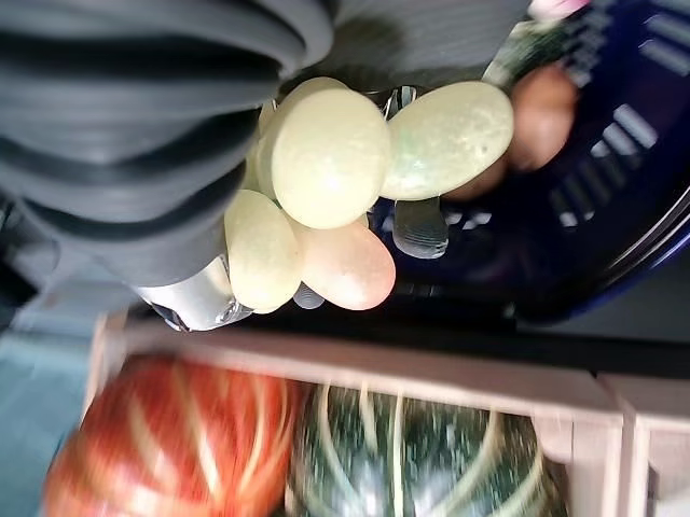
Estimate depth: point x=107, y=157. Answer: 4.7 cm
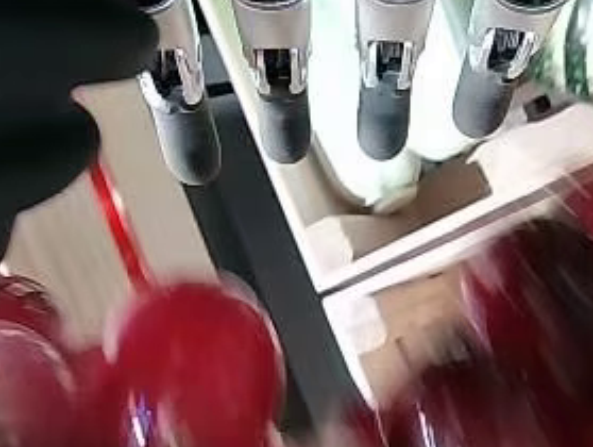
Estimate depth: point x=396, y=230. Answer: 42.8 cm
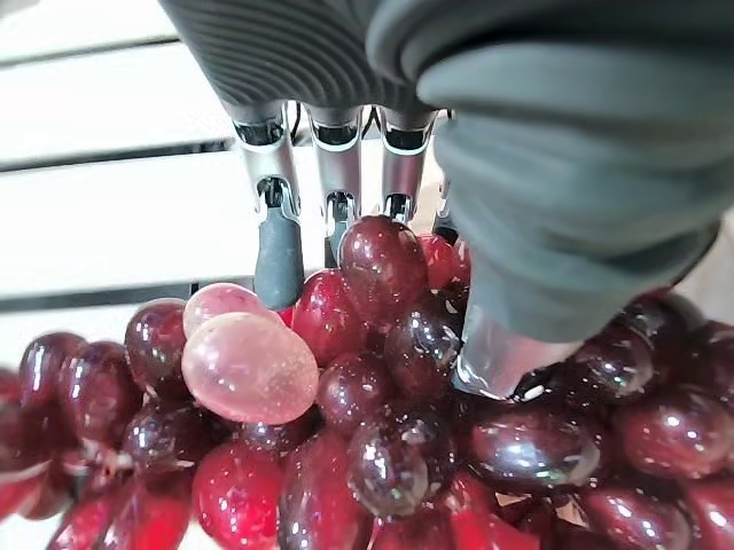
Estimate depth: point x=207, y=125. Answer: 17.7 cm
